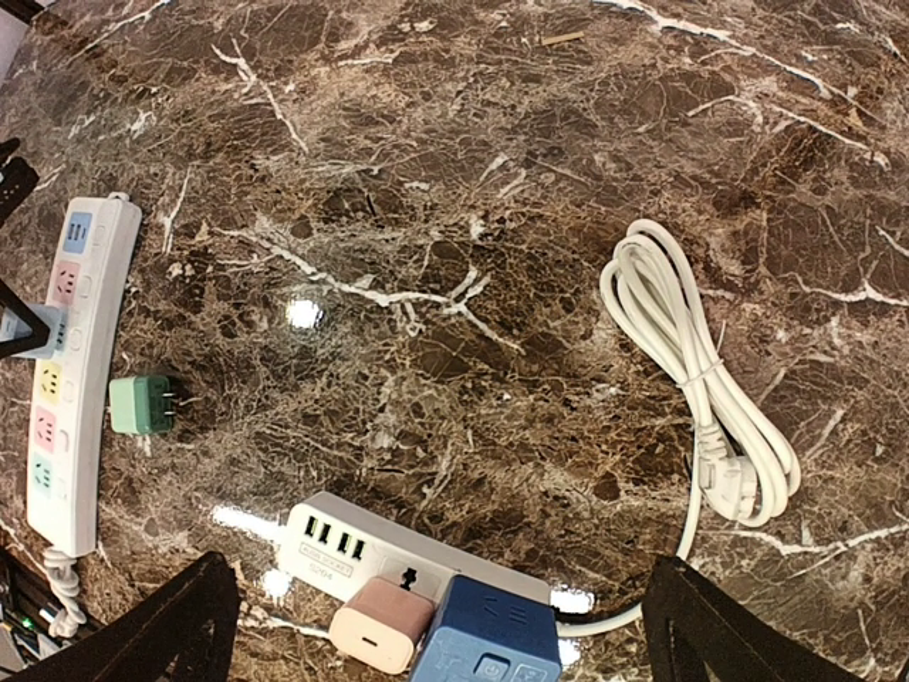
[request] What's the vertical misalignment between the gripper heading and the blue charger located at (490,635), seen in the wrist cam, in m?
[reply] Moving 0.106m down aligns it.
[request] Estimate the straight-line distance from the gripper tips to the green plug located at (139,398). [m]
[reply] Estimated at 0.290m.
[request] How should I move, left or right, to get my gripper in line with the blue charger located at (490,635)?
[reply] Right, as far as I can tell.
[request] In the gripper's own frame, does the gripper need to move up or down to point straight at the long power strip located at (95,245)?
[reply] It's up.
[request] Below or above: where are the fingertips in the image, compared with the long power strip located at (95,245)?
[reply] In the image, the fingertips are below the long power strip located at (95,245).
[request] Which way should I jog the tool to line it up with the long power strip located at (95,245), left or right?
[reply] Left, no doubt.
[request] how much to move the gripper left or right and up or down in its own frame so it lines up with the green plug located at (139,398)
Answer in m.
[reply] You'd move 0.210m left and 0.074m down.
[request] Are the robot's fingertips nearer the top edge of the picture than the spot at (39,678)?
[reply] Yes.
